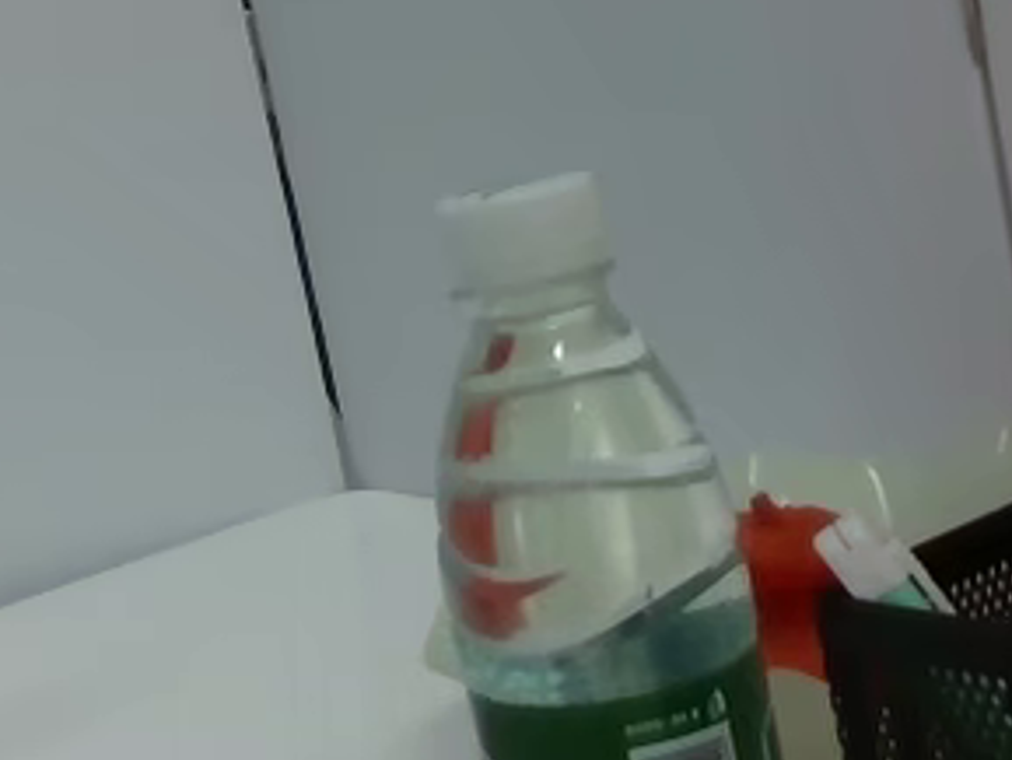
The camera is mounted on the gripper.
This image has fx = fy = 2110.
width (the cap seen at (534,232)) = 2 cm
